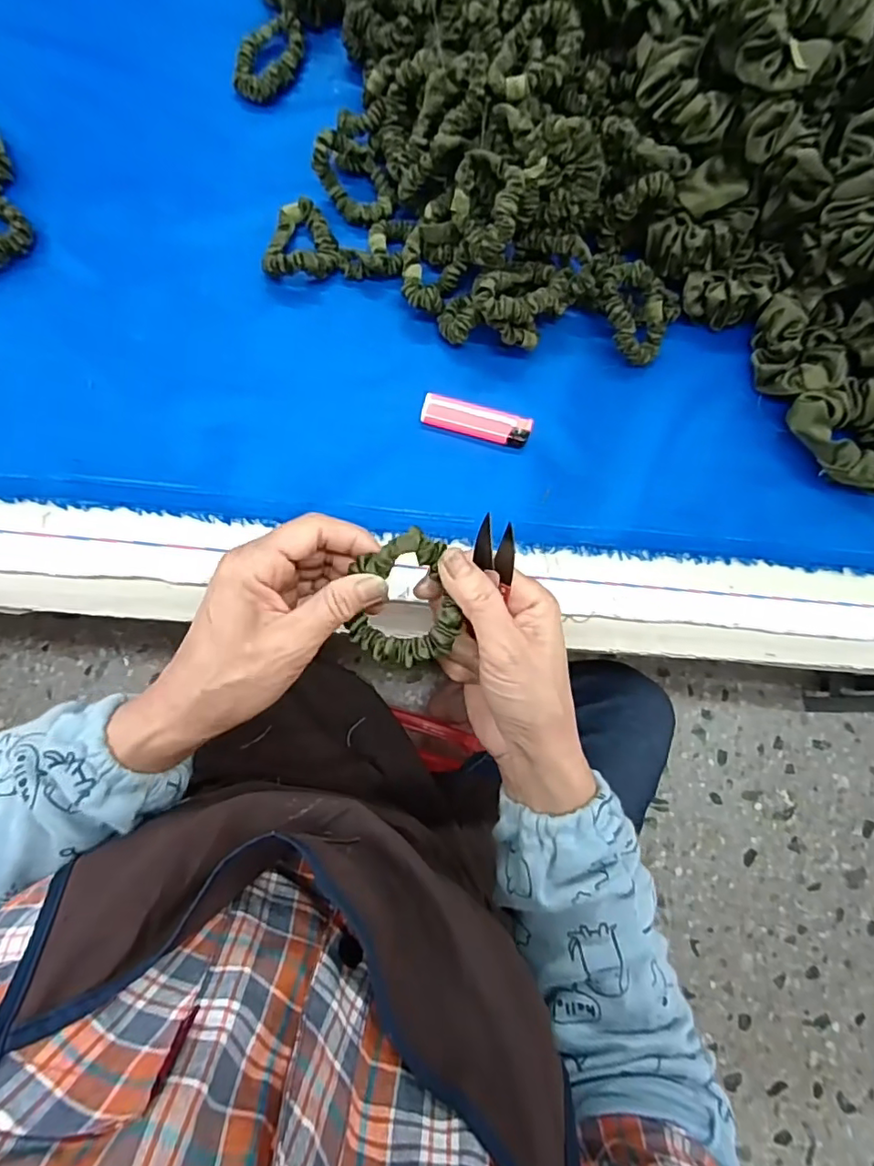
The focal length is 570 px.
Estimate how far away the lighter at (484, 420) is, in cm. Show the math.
Endpoints: (421, 408), (529, 436)
Actual size ≈ 8.2 cm
Size in the image = √((529 - 421)² + (436 - 408)²) = 112 px
Depth = focal length · actual size / size in the image = 570 · 8.2 / 112 = 41.7 cm
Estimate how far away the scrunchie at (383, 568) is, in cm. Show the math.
Endpoints: (411, 528), (411, 668)
Actual size ≈ 7.1 cm
Size in the image = 668 - 528 = 140 px
Depth = focal length · actual size / size in the image = 570 · 7.1 / 140 = 28.9 cm
